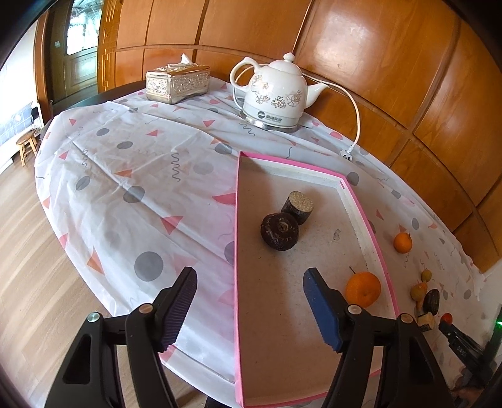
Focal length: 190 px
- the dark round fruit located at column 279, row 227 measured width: 4.1 cm
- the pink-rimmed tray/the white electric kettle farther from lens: the white electric kettle
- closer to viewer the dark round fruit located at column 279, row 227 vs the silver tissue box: the dark round fruit
